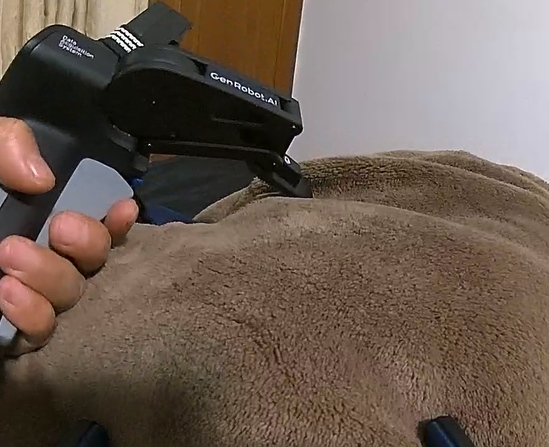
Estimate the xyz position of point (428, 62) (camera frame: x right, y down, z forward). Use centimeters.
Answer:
(56.7, -63.2, 130.2)

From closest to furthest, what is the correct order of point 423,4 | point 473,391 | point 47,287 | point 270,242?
point 473,391 → point 47,287 → point 270,242 → point 423,4

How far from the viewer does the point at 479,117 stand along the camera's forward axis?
1268 millimetres

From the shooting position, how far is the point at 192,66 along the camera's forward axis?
0.421ft

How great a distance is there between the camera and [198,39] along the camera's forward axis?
3.857ft

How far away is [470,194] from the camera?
173 millimetres

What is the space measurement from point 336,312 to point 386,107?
58.76 inches

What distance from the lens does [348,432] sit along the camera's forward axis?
0.09 meters

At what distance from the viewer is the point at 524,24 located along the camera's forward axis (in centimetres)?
103.9

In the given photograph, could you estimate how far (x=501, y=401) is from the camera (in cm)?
9.3

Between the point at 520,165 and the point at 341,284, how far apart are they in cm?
144.4

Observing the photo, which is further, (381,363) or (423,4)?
(423,4)

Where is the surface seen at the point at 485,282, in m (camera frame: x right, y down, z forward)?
(0.075, 0.018, 0.123)

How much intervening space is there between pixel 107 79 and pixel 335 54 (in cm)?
153.6

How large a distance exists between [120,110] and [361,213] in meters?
0.10

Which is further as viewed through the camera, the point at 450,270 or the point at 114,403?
the point at 450,270

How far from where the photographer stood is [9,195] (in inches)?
4.65

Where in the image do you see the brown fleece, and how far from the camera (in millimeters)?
(290, 371), 102 millimeters
